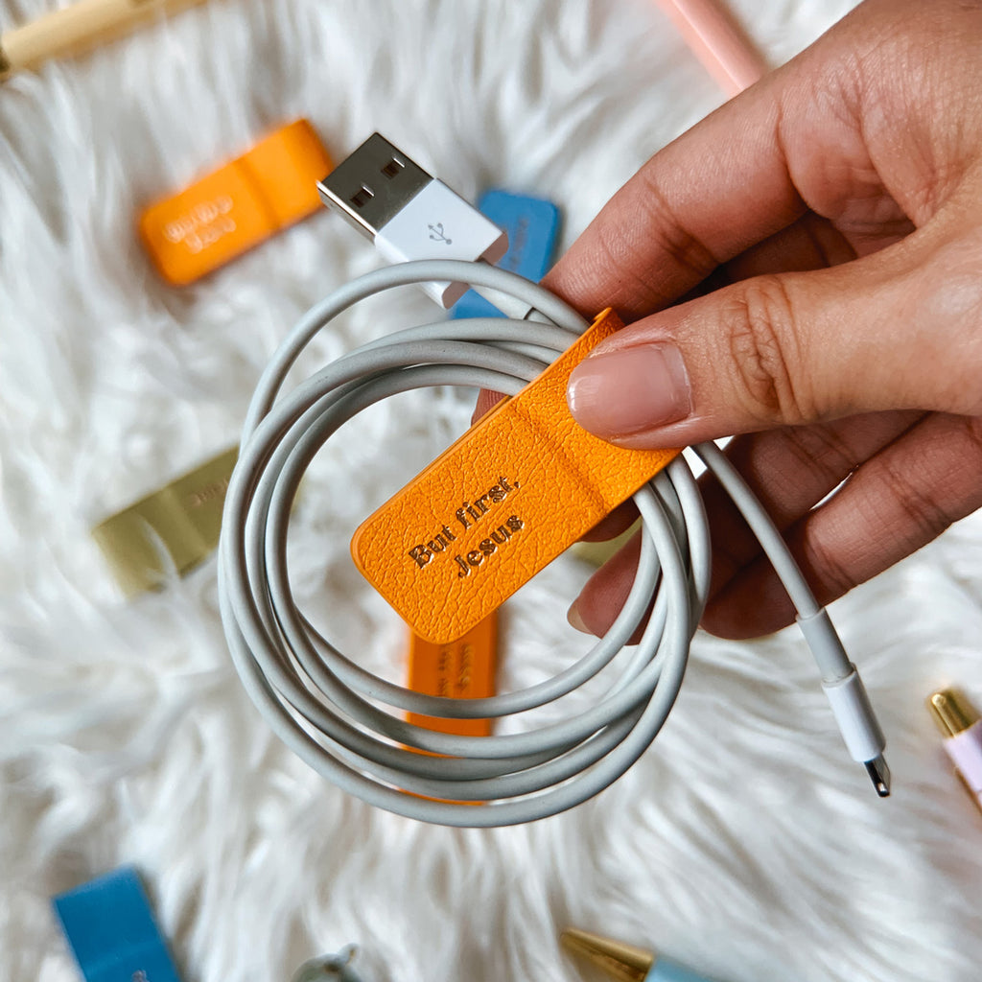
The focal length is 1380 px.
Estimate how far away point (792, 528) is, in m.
0.24
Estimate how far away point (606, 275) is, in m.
0.23
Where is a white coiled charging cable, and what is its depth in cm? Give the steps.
Location: (361, 697)
Opposite edges: (247, 422), (886, 790)
Span in pixels = √((886 − 247)² + (790 − 422)²) = 737 px
Physical span ≈ 10.7 cm
Distance from the camera = focal length × physical span / span in pixels = 1380 × 10.7 / 737 = 20.0 cm
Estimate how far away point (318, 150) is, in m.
0.27
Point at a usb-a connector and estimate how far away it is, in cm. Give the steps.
Location: (409, 213)
Opposite edges: (339, 164), (494, 262)
Span in pixels = √((494 − 339)² + (262 − 164)²) = 183 px
Physical span ≈ 2.9 cm
Distance from the camera = focal length × physical span / span in pixels = 1380 × 2.9 / 183 = 21.9 cm
